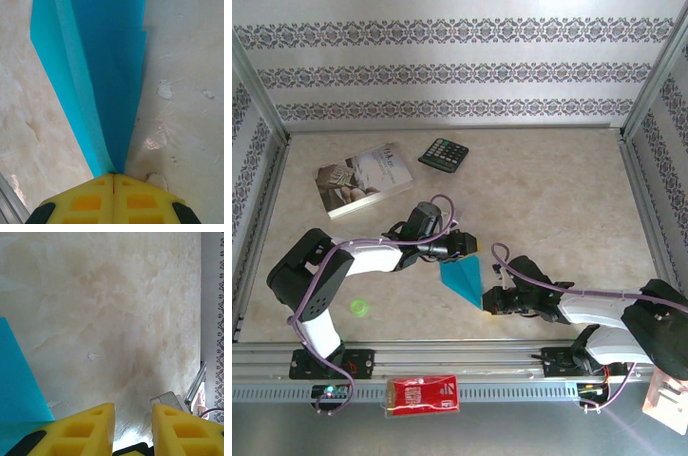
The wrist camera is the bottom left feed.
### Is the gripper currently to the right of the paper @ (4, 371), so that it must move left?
Yes

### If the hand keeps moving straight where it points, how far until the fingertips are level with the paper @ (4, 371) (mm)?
Roughly 19 millimeters

